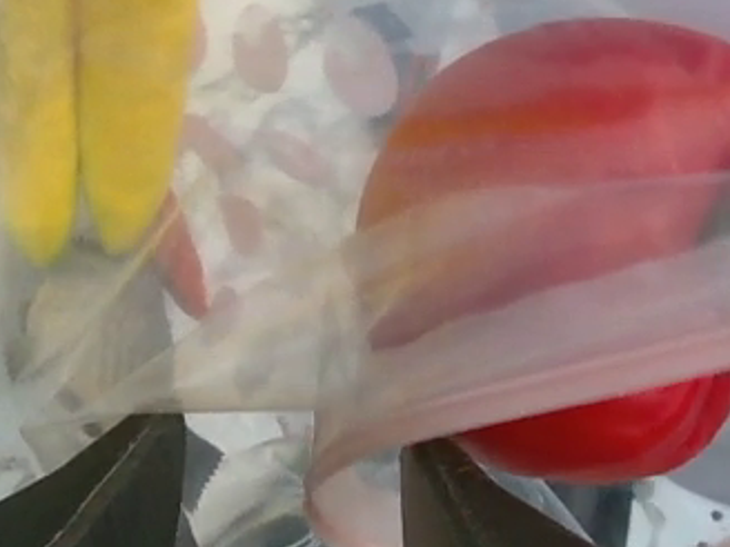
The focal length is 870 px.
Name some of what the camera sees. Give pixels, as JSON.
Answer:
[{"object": "yellow banana", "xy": [65, 23]}]

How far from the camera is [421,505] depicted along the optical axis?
4.72 inches

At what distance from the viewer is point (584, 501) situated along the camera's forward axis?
0.43 metres

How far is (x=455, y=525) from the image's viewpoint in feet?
0.31

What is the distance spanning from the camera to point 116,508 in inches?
4.09

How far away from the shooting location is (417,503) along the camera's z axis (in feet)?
0.42

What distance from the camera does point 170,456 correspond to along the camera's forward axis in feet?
0.46

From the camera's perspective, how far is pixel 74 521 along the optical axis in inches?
3.62

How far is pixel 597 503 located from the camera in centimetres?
43.2
